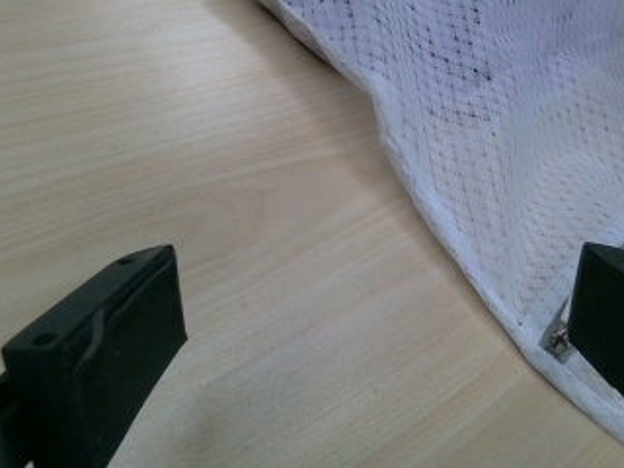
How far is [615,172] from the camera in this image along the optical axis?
0.702ft

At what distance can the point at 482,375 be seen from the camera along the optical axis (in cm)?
15.4

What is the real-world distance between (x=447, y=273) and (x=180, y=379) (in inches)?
4.36

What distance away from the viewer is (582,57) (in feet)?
0.815

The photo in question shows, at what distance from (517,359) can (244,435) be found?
0.105 meters

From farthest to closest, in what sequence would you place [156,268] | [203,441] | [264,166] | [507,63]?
[507,63], [264,166], [203,441], [156,268]

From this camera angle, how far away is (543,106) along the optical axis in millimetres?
225

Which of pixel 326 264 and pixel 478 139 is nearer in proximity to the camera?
pixel 326 264

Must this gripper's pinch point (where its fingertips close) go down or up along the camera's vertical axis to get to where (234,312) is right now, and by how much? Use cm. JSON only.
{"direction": "down", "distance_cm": 2.1}

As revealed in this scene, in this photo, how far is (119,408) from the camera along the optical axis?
0.072m

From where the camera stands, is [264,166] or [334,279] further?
[264,166]

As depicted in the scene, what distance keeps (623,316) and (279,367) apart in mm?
104

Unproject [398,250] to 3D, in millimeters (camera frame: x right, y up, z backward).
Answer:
(37, -7, -179)

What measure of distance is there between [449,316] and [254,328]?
76 mm

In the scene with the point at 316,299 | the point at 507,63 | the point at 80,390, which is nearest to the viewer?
the point at 80,390

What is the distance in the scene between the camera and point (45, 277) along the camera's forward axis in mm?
154

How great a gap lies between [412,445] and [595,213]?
144 millimetres

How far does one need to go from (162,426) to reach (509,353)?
0.417ft

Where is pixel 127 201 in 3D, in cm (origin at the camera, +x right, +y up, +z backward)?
(-7.4, 1.3, -17.4)

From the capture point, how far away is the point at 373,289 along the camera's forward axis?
167 mm

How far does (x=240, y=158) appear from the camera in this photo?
19.3 cm

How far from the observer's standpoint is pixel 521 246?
0.594ft

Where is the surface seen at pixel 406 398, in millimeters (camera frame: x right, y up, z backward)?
(33, -58, -147)

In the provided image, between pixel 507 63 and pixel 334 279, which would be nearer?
pixel 334 279

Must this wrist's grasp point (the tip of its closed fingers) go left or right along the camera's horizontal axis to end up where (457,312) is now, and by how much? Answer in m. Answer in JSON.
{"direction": "right", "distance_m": 0.043}

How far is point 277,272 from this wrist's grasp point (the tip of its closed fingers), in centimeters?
6.1

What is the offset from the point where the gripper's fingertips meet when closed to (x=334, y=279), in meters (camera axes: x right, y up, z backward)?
(-0.006, -0.011, -0.055)
